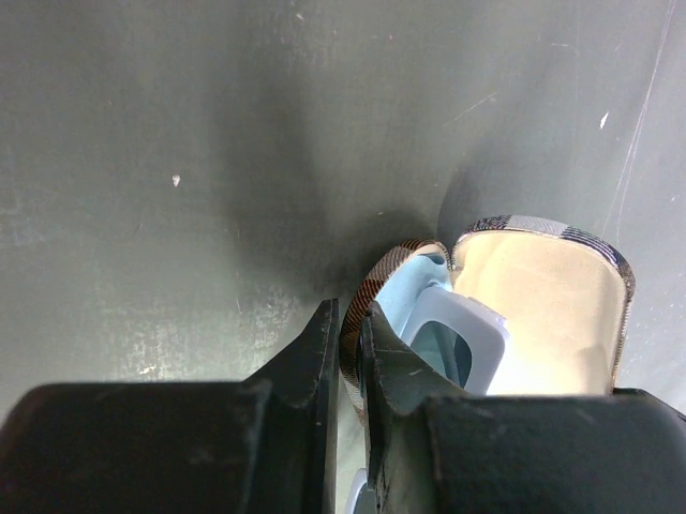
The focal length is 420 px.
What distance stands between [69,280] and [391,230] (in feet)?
0.333

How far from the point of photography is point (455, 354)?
147mm

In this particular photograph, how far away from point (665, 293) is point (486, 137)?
0.250 meters

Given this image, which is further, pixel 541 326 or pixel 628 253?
pixel 628 253

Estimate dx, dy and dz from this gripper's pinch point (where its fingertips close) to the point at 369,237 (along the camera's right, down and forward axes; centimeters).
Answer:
(0.6, -2.6, 0.1)

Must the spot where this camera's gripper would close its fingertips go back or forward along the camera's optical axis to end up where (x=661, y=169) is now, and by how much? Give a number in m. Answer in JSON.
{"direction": "forward", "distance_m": 0.065}

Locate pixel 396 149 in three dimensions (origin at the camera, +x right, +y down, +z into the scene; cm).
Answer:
(1.5, -3.5, 13.6)

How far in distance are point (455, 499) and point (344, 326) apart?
0.088 metres

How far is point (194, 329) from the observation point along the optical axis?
0.453ft

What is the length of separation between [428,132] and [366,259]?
0.163 ft

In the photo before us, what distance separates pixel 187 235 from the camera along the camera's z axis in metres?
0.120

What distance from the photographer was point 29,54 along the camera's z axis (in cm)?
8.4

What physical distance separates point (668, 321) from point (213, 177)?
38.2 cm

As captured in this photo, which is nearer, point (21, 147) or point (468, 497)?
point (468, 497)

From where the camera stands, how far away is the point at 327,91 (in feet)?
0.380

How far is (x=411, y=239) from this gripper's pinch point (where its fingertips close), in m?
0.035

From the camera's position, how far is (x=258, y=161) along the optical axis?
0.386 ft

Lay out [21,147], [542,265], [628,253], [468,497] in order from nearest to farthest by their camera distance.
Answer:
[468,497]
[21,147]
[542,265]
[628,253]

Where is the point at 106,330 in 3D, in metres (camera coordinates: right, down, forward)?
(-0.072, 0.022, 0.124)

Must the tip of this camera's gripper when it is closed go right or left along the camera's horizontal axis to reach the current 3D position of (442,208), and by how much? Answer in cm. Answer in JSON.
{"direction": "right", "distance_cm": 3.5}

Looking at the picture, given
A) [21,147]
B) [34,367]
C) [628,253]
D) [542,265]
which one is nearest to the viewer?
[21,147]

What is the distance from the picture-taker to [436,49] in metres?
0.124

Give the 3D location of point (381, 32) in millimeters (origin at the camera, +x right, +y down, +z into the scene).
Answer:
(9, -62, 114)

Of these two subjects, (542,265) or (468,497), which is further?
(542,265)

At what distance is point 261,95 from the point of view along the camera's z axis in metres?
0.109

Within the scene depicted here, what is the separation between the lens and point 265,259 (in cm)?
13.6

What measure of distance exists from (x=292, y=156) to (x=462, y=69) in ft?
0.200
